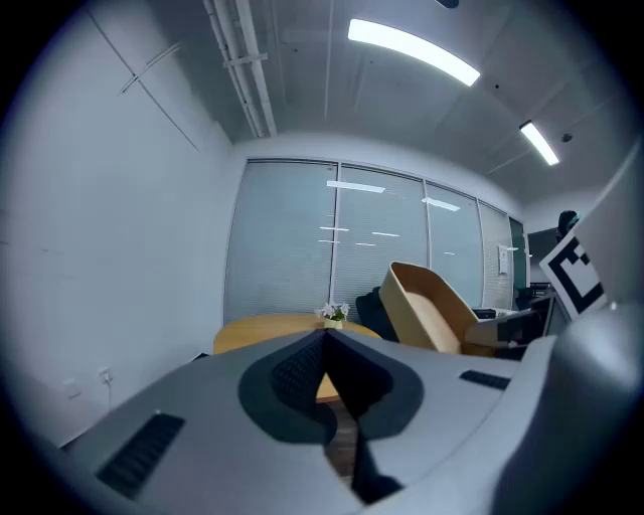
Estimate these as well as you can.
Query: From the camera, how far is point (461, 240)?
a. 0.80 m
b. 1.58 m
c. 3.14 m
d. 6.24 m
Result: b. 1.58 m
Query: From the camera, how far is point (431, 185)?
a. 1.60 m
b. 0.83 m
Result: a. 1.60 m
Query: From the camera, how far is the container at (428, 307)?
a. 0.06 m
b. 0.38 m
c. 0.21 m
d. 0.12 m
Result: c. 0.21 m
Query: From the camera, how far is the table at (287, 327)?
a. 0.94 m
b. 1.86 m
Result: a. 0.94 m
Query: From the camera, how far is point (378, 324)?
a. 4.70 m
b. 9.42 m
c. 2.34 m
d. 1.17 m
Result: d. 1.17 m
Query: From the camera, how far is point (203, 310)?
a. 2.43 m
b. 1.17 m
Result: b. 1.17 m
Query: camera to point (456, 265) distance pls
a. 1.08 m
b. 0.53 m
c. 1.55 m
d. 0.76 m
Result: c. 1.55 m
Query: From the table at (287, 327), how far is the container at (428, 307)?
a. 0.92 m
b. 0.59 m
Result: a. 0.92 m
